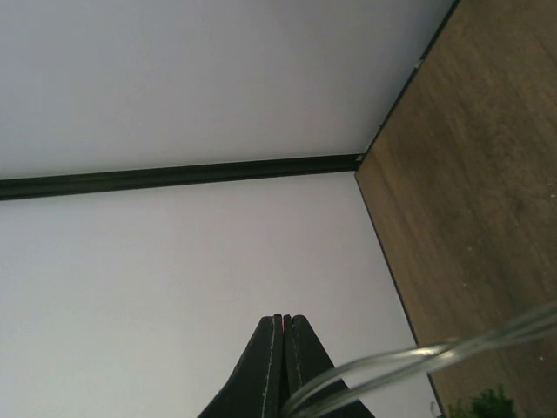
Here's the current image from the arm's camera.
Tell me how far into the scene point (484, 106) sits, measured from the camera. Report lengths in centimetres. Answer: About 40.3 cm.
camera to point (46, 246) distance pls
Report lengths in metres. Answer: Looks like 0.608 m.
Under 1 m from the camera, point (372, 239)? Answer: Yes.
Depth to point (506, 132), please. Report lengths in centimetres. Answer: It's about 37.8 cm away.
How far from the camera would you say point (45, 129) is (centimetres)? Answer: Somewhere near 54.6 cm.
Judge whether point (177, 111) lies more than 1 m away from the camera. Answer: No.
